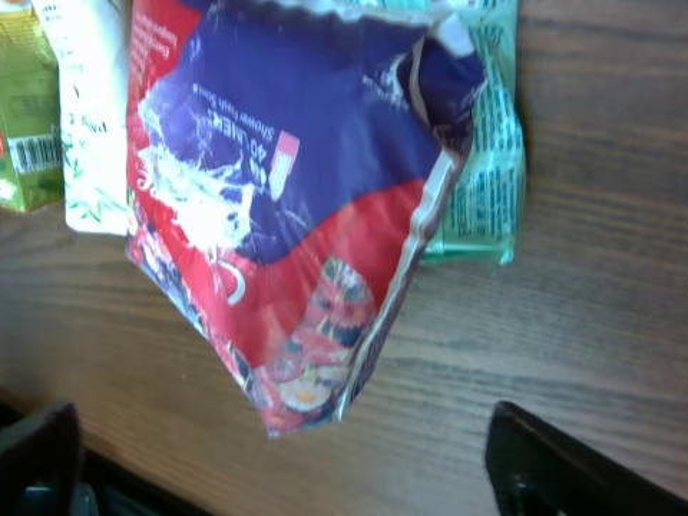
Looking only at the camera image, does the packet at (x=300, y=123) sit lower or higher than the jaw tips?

The packet at (x=300, y=123) is higher in the camera image.

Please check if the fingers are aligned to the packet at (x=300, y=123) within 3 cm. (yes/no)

No.

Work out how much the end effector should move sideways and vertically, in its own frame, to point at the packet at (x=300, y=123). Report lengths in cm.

It's 0.4 cm to the right and 5.4 cm up.

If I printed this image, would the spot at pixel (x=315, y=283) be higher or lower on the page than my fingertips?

In the image, the spot at pixel (x=315, y=283) appears higher than the fingertips.

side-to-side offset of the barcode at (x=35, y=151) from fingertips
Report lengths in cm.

Roughly 13.8 cm to the left.

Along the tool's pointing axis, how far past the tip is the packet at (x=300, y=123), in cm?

4.2 cm more.

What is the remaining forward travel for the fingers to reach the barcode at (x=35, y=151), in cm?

About 18.5 cm, forward only.

